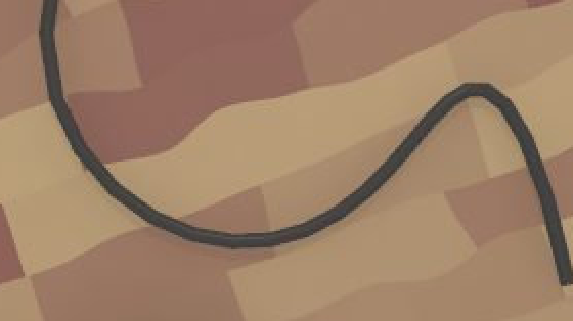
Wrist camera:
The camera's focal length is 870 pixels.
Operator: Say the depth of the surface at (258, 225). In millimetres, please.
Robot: The distance from the camera to the surface at (258, 225) is 350mm.
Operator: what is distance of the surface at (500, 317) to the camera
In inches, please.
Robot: The surface at (500, 317) appears at a camera distance of 13.9in.
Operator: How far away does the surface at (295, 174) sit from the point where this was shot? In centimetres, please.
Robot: The estimated depth of the surface at (295, 174) from the camera is 35.2cm.
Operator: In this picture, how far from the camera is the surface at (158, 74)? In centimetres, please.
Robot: The surface at (158, 74) is at a depth of 35.2cm.
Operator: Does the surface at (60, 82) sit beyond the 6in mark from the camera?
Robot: yes
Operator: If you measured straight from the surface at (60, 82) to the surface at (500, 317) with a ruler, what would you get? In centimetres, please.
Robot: The distance of the surface at (60, 82) from the surface at (500, 317) is about 20.0cm.
